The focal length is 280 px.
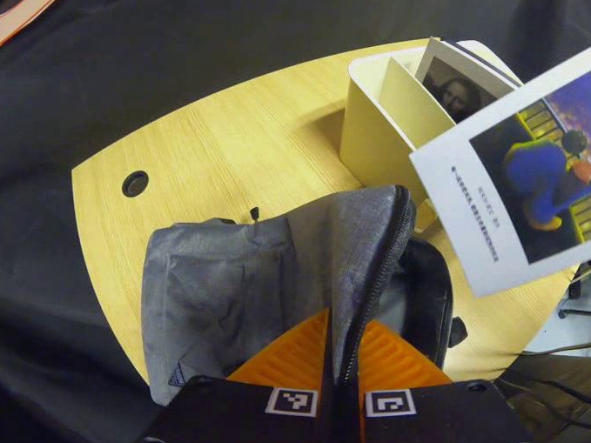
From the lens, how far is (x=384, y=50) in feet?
2.010

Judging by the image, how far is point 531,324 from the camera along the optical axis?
1.028 ft

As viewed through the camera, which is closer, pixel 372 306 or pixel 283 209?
pixel 372 306

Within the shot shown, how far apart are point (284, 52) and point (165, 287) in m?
0.561

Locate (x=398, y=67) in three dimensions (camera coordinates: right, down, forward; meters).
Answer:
(0.136, -0.244, 0.312)

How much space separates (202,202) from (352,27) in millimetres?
577

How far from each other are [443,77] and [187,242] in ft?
1.361

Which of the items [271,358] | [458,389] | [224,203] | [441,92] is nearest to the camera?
[458,389]

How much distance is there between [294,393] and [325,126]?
1.594 feet

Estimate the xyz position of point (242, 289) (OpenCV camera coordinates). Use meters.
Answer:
(-0.065, 0.092, 0.321)

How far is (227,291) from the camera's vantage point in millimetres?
319

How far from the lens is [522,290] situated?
34.0 centimetres

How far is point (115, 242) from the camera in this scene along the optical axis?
38.2cm

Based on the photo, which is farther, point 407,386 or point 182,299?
point 182,299

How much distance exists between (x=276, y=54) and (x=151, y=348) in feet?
2.085

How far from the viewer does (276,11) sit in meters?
0.390

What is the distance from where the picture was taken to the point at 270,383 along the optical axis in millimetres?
82

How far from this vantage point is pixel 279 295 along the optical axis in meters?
0.312

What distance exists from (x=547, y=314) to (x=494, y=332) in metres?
0.137

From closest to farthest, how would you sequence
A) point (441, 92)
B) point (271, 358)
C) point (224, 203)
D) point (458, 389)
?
point (458, 389)
point (271, 358)
point (441, 92)
point (224, 203)

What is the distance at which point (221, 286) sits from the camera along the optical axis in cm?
32.1

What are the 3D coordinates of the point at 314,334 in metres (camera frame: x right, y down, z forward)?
(0.007, 0.059, 0.118)

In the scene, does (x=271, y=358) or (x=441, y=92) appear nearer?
(x=271, y=358)
